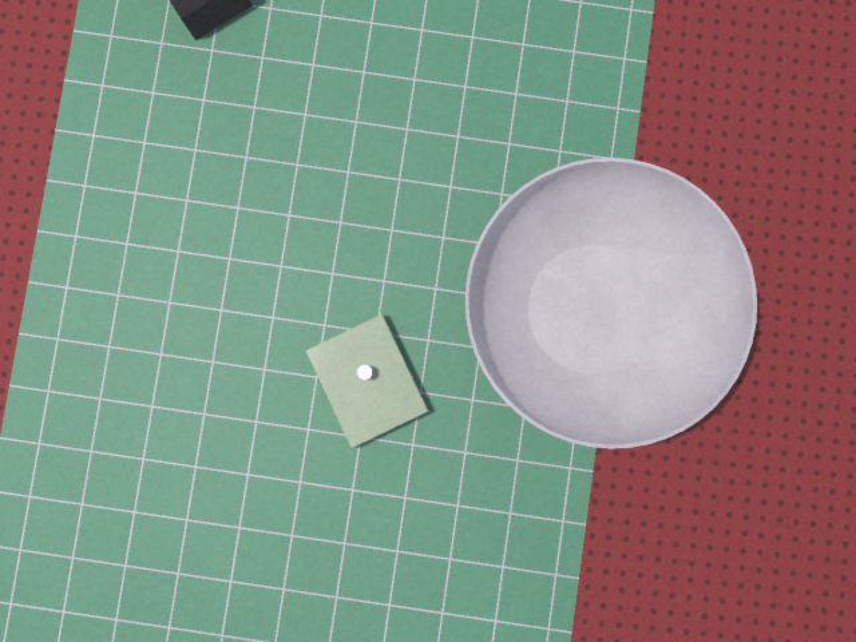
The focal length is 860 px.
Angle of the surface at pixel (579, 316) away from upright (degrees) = 90 degrees
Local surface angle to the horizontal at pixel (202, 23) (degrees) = 90 degrees
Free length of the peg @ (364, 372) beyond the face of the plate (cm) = 1.1 cm
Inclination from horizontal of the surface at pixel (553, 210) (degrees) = 46 degrees
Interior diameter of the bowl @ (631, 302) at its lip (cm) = 14.6 cm
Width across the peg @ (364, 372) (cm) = 0.8 cm
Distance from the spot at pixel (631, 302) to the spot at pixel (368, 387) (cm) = 15.7 cm
